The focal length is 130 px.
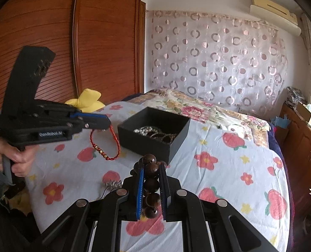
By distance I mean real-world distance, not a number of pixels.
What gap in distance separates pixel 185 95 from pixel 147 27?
1549mm

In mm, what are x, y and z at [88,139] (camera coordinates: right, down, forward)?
(-181, 35, 322)

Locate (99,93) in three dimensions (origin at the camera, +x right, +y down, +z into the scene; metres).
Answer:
(-0.335, -0.201, 0.727)

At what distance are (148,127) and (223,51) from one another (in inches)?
75.13

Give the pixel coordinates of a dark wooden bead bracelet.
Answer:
(151, 182)

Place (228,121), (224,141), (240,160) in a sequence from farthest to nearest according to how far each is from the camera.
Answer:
1. (228,121)
2. (224,141)
3. (240,160)

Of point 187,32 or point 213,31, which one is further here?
point 187,32

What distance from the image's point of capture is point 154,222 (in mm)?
154

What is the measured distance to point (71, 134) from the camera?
12.2 cm

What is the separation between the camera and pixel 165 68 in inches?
83.04

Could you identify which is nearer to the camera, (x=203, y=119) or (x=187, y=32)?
(x=203, y=119)

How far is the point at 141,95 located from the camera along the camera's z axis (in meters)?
1.397

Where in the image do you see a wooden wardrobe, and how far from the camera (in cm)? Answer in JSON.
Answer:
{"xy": [67, 45], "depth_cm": 61.2}

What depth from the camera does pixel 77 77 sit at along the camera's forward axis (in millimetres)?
760

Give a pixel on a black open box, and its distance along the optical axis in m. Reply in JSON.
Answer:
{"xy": [152, 140], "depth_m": 0.241}

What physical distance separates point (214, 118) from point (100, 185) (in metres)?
1.064

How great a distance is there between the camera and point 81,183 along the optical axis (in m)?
0.203

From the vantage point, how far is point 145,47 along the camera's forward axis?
6.793 feet

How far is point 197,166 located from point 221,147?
0.102 metres

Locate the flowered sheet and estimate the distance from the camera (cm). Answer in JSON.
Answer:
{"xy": [226, 172], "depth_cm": 23.9}

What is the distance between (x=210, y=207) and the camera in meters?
0.066
